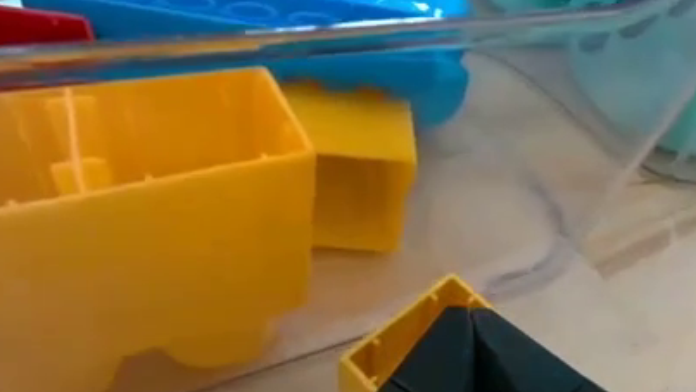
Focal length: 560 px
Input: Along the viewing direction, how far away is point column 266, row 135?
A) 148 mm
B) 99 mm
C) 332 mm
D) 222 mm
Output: B) 99 mm
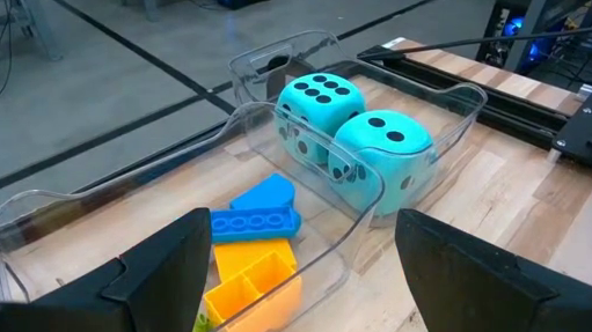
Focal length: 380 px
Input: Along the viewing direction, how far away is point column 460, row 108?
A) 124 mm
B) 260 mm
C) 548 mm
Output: C) 548 mm
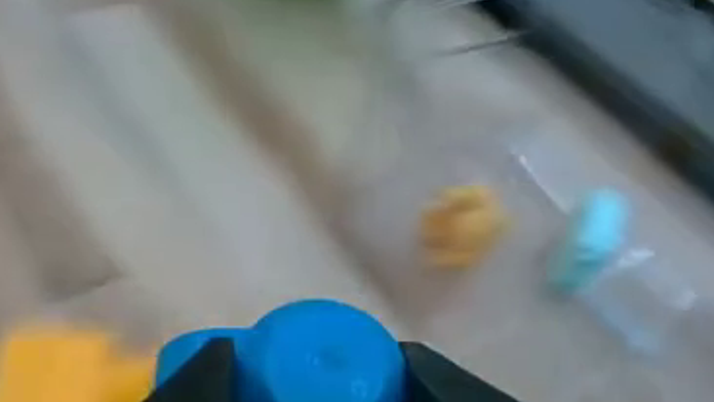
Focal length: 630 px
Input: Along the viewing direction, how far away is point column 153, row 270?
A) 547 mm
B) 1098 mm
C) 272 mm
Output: C) 272 mm
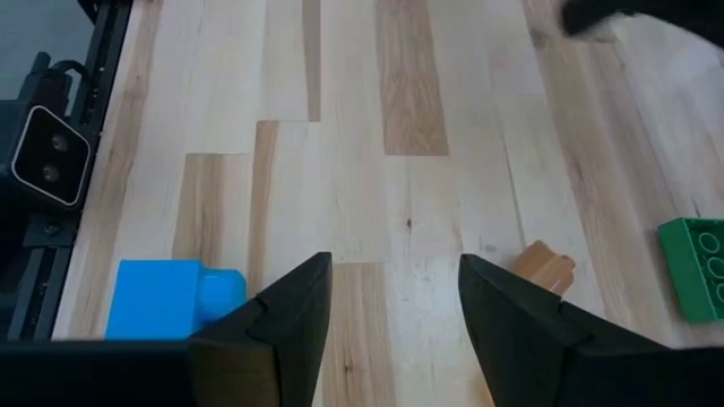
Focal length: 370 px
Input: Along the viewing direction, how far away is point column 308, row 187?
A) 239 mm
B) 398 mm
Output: A) 239 mm
